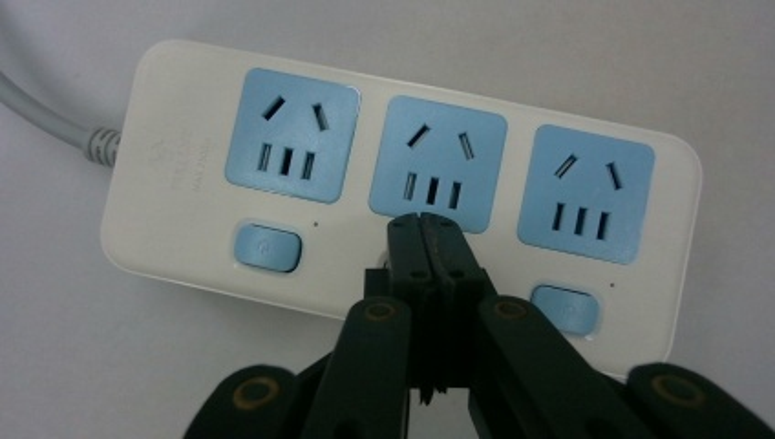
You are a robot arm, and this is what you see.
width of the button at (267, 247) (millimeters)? around 11mm
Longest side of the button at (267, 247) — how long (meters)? around 0.018m
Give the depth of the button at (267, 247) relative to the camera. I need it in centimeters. around 11.4cm
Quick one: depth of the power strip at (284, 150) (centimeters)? around 11.5cm
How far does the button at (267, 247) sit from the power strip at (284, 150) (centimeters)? around 2.8cm
